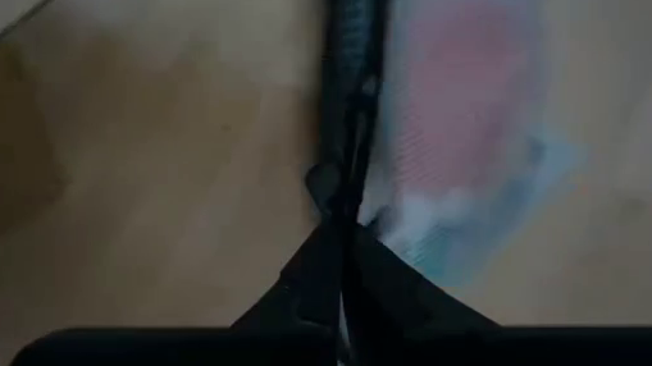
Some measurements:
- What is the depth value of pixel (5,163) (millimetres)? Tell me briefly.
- The distance between the lens and pixel (5,163) is 305 millimetres.
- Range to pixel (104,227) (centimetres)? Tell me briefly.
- Looking through the camera, pixel (104,227) is about 30 centimetres away.
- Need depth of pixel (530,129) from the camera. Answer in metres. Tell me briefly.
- Relative to the camera, pixel (530,129) sits at a depth of 0.31 metres.
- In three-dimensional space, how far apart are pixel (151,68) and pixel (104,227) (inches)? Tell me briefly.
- Taking depth into account, pixel (151,68) and pixel (104,227) are 5 inches apart.
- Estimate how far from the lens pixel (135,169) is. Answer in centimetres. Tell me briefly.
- The depth of pixel (135,169) is 31 centimetres.
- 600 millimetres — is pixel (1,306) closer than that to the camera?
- Yes.
